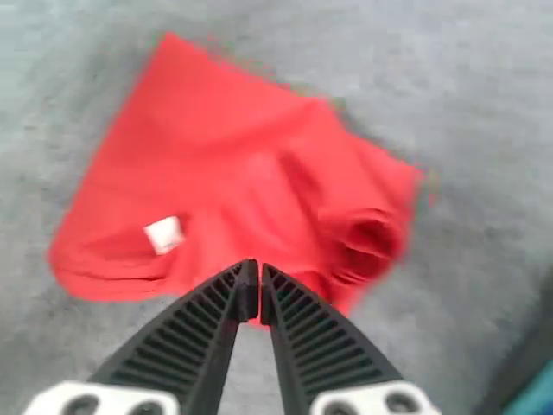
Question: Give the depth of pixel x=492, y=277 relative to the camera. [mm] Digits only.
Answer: 235

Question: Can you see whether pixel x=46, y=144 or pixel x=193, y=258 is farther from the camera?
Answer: pixel x=46, y=144

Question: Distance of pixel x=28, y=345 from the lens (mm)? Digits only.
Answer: 217

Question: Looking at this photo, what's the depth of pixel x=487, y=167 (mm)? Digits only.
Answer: 240

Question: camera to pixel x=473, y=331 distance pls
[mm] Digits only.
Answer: 232

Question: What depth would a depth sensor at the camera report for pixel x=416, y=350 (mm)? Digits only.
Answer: 229

